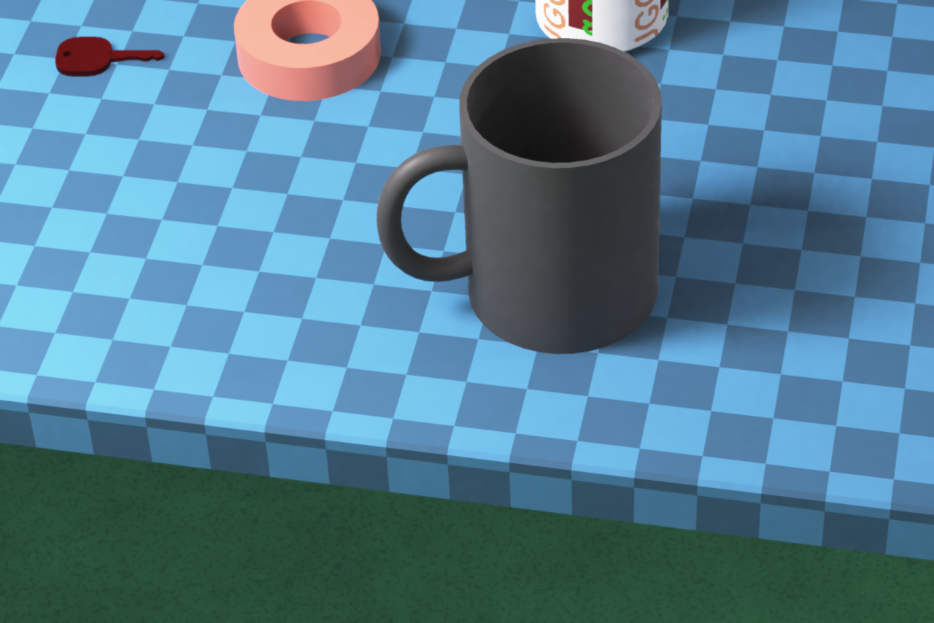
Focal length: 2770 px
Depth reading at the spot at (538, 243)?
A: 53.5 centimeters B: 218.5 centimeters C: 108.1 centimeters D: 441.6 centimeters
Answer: C: 108.1 centimeters
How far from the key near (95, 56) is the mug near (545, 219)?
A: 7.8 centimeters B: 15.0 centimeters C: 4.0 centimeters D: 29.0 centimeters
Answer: D: 29.0 centimeters
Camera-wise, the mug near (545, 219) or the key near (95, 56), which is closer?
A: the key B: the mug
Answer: B: the mug
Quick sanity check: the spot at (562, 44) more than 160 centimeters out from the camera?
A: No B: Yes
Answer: A: No
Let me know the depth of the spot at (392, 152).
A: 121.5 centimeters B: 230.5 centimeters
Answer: A: 121.5 centimeters
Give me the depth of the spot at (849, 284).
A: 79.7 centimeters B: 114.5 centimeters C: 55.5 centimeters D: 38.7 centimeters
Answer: B: 114.5 centimeters
